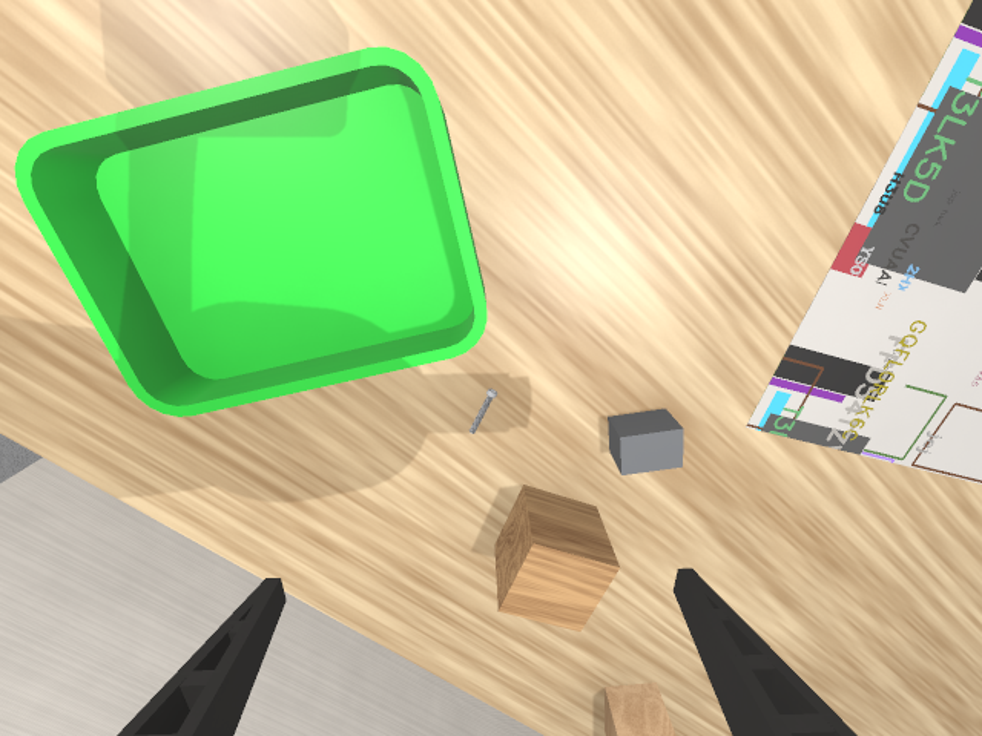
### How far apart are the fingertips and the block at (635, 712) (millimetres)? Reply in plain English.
Distance from the claw tips to the block at (635, 712) is estimated at 228 mm.

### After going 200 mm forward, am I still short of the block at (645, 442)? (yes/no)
no

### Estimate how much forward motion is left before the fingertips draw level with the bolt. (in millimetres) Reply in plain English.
Only counting the approach direction, the bolt is forward of the fingertip plane by 96 mm.

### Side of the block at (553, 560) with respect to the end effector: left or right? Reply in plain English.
The lateral correction needed for the block at (553, 560) is to the right.

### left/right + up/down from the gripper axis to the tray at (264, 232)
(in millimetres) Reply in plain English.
Aiming the tool tip at the tray without moving forward requires 81 mm to the left and 72 mm up.

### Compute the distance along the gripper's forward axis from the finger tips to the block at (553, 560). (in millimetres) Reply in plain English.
Along where the gripper points, the separation between its tips and the block at (553, 560) is 59 mm.

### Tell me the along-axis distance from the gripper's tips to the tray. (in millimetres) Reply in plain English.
Projected onto the approach axis, the distance from the fingertips to the tray comes to 99 mm.

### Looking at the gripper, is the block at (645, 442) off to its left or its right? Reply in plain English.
To grasp the block at (645, 442), the jaws have to slide right.

